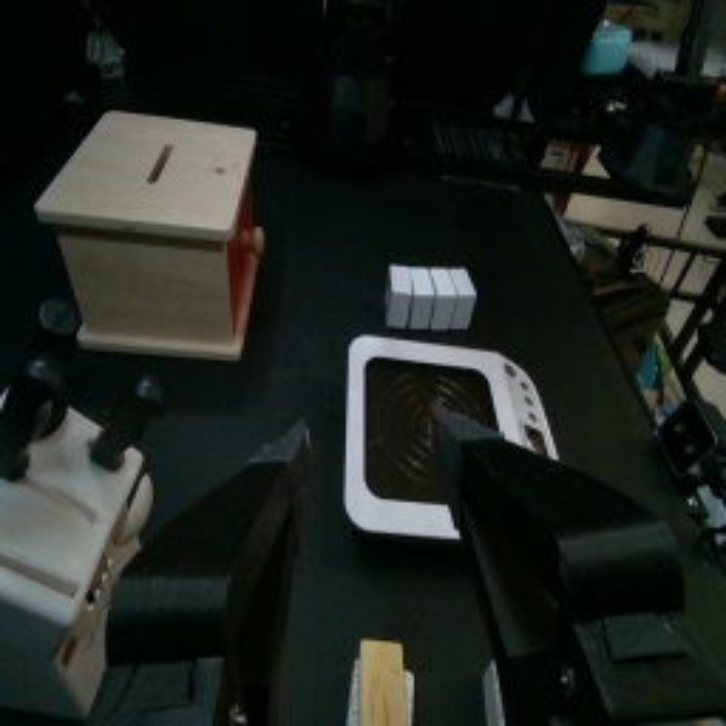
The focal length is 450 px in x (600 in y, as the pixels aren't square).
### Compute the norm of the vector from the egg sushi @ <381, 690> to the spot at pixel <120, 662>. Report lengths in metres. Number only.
0.197

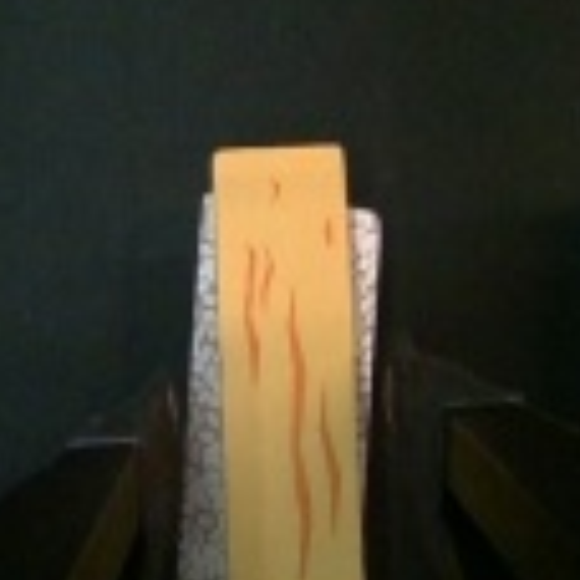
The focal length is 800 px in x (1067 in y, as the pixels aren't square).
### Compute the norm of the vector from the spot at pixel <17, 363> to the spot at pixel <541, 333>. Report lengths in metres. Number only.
0.113

